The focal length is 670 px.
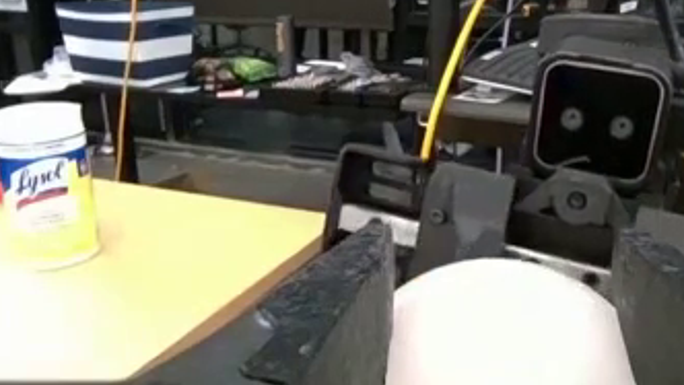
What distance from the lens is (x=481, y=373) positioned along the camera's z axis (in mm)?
117

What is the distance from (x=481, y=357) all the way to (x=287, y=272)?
31.40 inches

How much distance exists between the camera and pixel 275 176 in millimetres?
2531

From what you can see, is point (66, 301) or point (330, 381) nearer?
point (330, 381)

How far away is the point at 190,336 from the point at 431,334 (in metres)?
0.68

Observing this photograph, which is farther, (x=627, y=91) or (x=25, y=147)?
(x=25, y=147)

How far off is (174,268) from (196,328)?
0.14m

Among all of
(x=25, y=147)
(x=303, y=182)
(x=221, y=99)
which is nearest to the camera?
(x=25, y=147)

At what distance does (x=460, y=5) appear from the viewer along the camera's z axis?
2.874 ft

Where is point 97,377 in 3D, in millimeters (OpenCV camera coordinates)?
(-241, 184, 716)

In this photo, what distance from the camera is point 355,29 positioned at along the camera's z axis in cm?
248.6

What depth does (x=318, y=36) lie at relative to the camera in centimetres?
257.1

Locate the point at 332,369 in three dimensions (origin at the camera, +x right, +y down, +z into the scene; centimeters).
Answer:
(-0.1, 1.9, 7.3)

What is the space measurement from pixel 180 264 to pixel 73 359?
199mm

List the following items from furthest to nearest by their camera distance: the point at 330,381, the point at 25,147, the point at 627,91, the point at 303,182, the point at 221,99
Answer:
1. the point at 303,182
2. the point at 221,99
3. the point at 25,147
4. the point at 627,91
5. the point at 330,381

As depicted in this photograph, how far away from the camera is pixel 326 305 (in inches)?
3.06

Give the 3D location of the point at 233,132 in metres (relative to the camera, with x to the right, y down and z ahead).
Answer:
(-0.440, -0.252, 2.841)

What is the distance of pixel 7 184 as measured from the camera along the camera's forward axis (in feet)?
2.81

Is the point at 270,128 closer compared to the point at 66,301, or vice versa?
the point at 66,301

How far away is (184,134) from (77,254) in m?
2.09

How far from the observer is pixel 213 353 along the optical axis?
2.71 inches

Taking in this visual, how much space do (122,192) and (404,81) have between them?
2.520ft

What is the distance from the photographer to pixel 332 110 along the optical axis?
1.62m
